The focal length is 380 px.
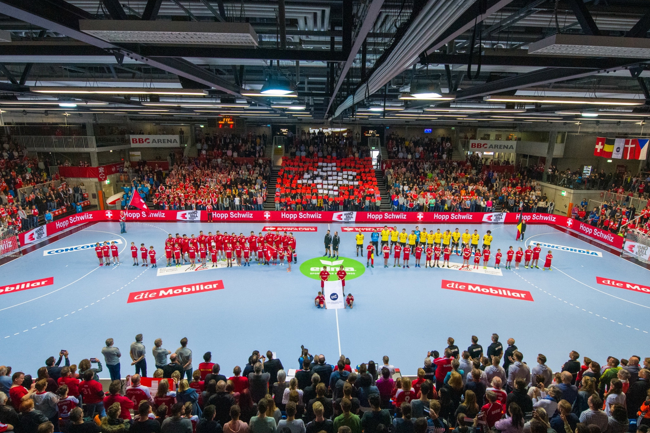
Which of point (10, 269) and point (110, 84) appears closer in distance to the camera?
point (110, 84)

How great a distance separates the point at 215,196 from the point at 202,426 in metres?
20.9

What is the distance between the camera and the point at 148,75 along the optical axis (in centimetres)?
1251

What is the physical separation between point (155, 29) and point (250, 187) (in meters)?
23.1

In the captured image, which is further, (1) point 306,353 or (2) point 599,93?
(2) point 599,93

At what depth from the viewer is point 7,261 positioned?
16.3m

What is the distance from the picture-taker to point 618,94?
11.0m

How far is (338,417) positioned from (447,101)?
1011 centimetres

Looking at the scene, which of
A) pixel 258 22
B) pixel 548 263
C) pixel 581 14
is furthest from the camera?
pixel 548 263

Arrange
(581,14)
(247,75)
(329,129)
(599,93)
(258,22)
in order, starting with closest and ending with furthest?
(581,14), (258,22), (599,93), (247,75), (329,129)

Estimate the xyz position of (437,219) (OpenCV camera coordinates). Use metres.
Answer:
(7.20, 0.17, 23.99)

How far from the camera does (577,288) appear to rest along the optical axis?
554 inches

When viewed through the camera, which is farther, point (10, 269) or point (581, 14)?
point (10, 269)

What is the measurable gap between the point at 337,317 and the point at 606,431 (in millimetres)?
7433

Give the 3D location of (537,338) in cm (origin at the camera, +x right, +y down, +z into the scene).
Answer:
(585, 335, 1026)

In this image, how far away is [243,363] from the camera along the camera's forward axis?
9.11 meters

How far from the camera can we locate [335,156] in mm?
31365

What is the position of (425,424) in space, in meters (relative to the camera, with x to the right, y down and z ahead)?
(1.16, 2.39, 4.32)

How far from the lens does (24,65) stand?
12332 millimetres

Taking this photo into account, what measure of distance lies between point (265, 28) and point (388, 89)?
794 centimetres

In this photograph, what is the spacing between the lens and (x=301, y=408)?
5.66 metres

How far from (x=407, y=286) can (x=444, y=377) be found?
7347 mm

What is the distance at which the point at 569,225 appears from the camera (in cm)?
2324
